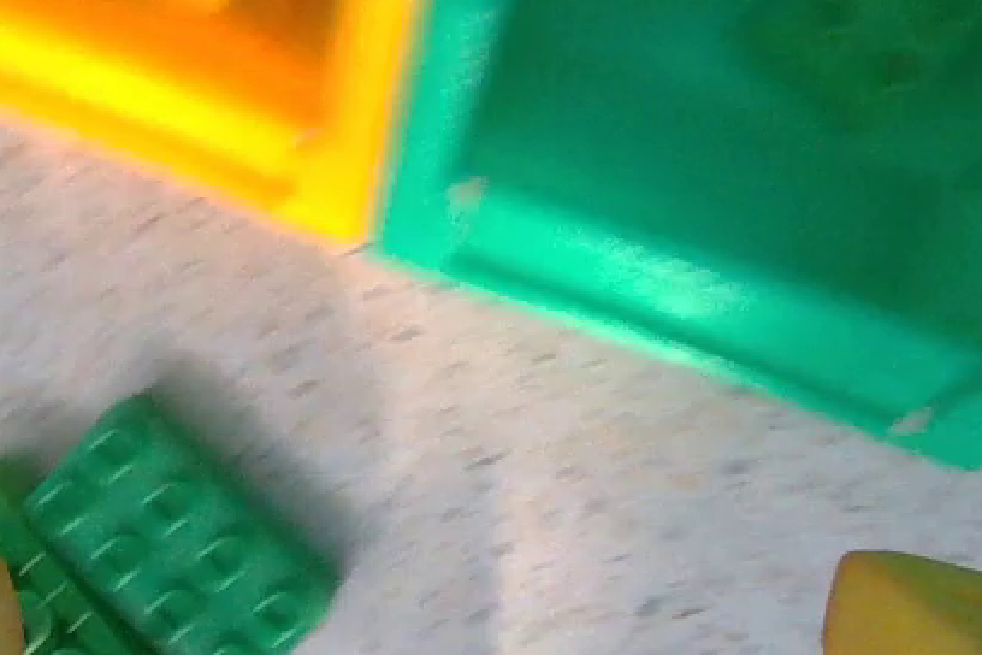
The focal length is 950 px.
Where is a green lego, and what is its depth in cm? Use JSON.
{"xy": [200, 569], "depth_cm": 19.6}
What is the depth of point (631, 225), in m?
0.162
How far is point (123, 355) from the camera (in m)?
0.220
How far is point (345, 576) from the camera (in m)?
0.216
